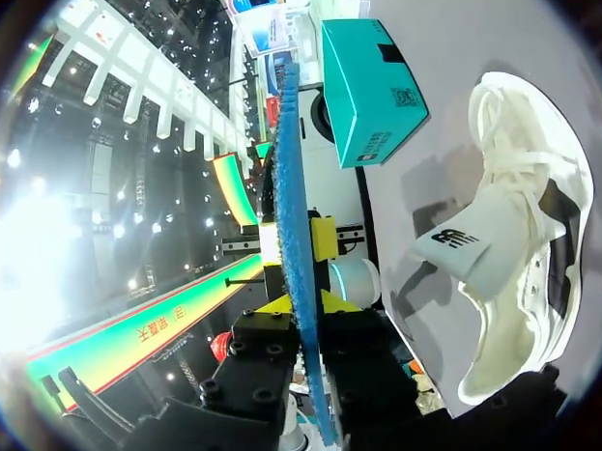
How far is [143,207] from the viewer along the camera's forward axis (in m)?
3.932

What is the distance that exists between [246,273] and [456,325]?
727.3 cm

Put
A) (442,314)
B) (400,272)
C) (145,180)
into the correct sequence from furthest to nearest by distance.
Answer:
(145,180) > (400,272) > (442,314)

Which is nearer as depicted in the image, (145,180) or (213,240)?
(145,180)

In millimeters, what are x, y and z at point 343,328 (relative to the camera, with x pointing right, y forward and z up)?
(15, 68, -39)

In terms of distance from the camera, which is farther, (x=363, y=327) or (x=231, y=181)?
(x=231, y=181)

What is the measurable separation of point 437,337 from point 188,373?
6664 millimetres

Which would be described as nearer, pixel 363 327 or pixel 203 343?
pixel 363 327

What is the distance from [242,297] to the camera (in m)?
6.387

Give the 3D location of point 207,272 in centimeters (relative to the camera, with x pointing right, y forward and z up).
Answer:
(-304.3, 605.1, -155.0)

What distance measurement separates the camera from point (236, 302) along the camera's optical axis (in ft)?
20.871

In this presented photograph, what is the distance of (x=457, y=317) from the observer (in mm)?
267

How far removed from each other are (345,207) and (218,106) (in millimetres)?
6521

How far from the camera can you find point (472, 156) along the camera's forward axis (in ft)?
0.640

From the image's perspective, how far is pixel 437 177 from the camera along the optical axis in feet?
1.002

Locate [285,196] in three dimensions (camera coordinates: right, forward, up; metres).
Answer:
(-0.005, 0.062, 0.009)

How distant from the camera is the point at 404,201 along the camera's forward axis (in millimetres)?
494

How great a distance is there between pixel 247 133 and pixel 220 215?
2.960 m

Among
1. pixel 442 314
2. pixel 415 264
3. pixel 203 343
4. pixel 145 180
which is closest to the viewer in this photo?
pixel 442 314

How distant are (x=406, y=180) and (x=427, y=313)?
13.41 inches

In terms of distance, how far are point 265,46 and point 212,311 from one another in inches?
358.59

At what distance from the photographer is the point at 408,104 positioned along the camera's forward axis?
0.271 m

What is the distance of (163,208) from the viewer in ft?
14.986
